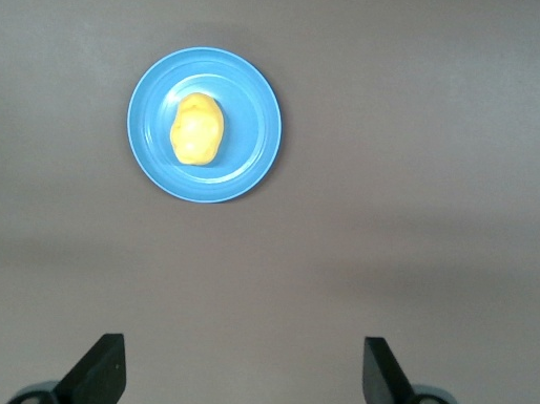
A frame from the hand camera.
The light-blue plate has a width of 20.1 centimeters.
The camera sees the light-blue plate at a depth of 52.9 centimeters.
